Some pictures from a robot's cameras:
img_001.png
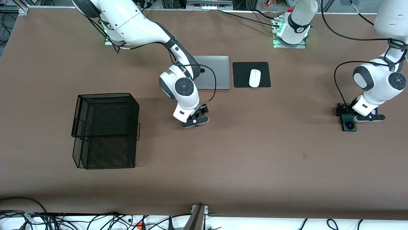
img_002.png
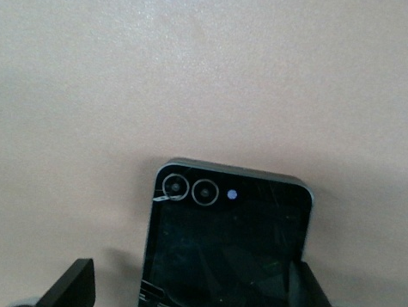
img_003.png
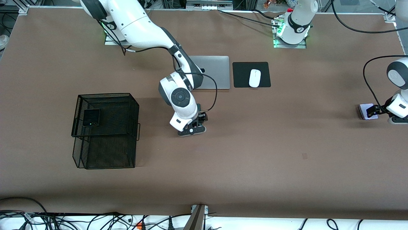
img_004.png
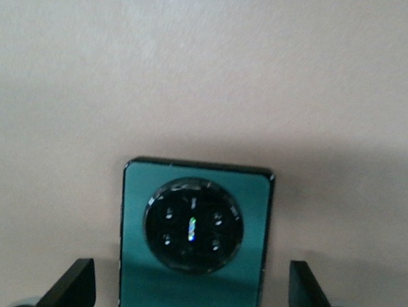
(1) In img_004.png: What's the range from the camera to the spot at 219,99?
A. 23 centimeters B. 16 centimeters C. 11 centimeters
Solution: B.
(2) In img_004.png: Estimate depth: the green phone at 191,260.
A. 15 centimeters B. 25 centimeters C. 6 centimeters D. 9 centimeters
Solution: A.
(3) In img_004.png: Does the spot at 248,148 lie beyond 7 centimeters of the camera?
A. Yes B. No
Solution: A.
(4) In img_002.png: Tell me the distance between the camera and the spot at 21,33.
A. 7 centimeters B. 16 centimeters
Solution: B.
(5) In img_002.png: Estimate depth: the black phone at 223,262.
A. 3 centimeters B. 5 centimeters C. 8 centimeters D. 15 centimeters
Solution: D.
